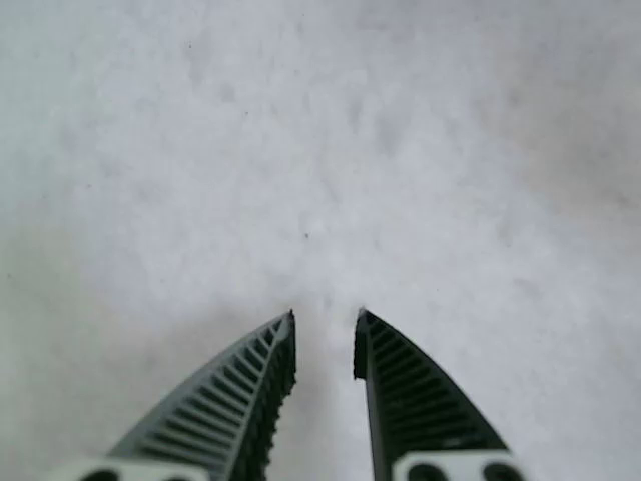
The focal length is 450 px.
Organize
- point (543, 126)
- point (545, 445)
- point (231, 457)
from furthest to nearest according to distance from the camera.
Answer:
point (543, 126), point (545, 445), point (231, 457)

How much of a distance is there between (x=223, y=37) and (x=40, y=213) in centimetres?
9.7

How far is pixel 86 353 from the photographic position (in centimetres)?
15.5

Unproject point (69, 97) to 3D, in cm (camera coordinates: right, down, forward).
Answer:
(-9.9, -5.7, 18.0)

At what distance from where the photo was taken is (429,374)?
99mm

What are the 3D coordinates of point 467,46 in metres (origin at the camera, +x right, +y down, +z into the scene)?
(0.055, -0.073, 0.171)

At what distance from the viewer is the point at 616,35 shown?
0.548 feet

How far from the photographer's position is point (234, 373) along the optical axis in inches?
4.02

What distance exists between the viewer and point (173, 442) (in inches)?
3.33

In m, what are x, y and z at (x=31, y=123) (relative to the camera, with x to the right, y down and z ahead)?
(-0.114, -0.046, 0.179)

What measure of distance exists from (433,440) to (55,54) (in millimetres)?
200

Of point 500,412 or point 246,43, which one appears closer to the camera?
point 500,412

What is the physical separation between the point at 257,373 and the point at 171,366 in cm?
6.1

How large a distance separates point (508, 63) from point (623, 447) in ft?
0.438

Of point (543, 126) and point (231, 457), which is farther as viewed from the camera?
point (543, 126)

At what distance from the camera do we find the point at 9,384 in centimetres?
15.5

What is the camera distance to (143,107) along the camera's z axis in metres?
0.176

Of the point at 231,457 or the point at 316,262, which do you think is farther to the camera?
the point at 316,262

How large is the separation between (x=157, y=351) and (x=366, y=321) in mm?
76

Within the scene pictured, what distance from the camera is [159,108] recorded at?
6.90 inches

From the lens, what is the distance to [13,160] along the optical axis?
175 millimetres

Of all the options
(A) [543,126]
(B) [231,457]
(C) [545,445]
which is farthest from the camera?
(A) [543,126]

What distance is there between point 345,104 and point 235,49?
0.164ft
